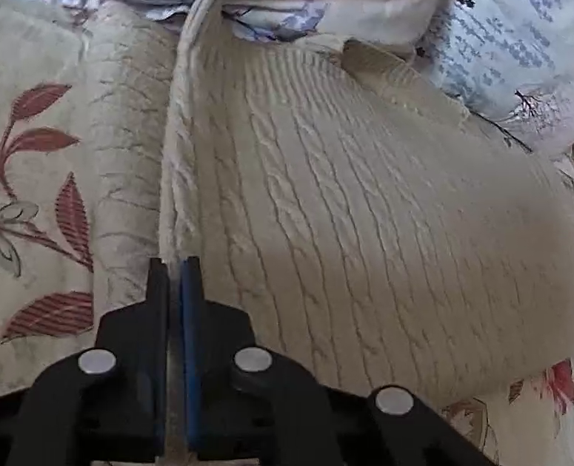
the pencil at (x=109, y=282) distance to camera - no pencil in view
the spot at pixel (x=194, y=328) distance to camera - 9 centimetres
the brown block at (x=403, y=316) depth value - not in this picture
